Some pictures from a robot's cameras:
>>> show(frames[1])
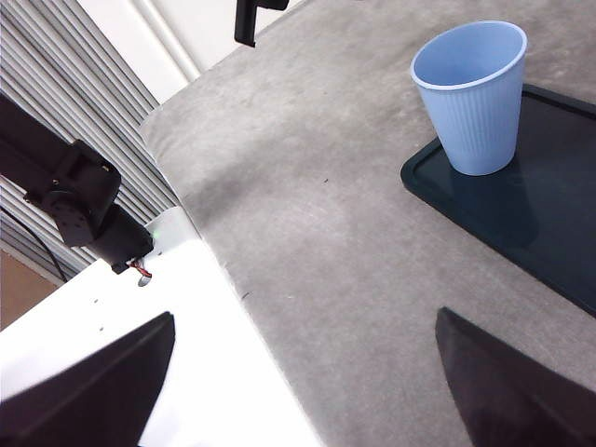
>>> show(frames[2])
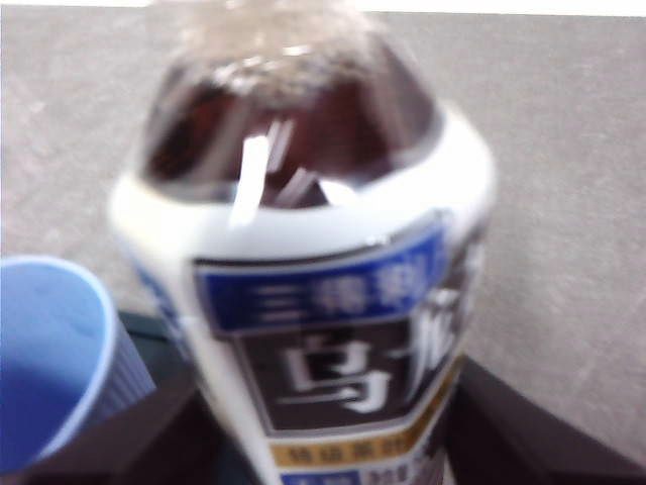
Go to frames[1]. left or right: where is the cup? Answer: right
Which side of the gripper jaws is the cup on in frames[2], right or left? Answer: left
